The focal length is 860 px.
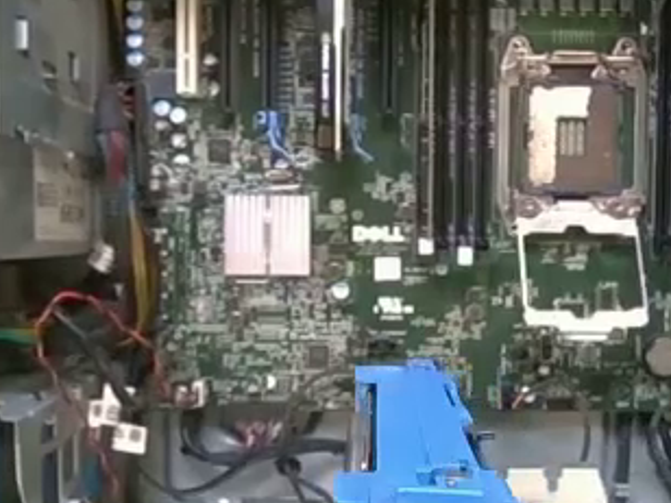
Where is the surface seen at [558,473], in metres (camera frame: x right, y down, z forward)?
(0.098, 0.097, 0.367)

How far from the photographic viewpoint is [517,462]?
18.14 inches

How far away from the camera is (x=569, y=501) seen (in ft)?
1.202

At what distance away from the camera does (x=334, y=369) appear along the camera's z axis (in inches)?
17.56

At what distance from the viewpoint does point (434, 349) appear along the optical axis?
17.64 inches

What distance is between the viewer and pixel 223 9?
0.441 m

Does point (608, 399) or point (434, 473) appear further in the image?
point (608, 399)

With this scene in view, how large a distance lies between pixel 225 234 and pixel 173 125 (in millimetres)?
62

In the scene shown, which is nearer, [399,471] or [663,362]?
[399,471]

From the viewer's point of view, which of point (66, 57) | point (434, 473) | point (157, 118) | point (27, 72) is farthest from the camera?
point (157, 118)

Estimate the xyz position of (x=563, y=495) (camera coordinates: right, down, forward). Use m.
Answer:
(0.099, 0.107, 0.366)

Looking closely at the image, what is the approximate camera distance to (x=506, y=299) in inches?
17.61

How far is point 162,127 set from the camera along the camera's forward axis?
0.436m

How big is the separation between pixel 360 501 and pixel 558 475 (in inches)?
10.71

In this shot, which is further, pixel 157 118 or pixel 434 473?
pixel 157 118

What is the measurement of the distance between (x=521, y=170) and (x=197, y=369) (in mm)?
199

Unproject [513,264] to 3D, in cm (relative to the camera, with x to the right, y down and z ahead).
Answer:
(9.3, 0.7, 44.6)

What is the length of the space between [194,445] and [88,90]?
0.190 m

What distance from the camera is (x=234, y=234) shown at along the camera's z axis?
0.438 metres

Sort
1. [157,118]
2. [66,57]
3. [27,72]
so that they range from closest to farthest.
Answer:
1. [27,72]
2. [66,57]
3. [157,118]

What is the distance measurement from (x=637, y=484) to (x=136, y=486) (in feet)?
0.900

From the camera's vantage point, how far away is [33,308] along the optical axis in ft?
1.342

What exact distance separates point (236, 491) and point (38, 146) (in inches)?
8.59
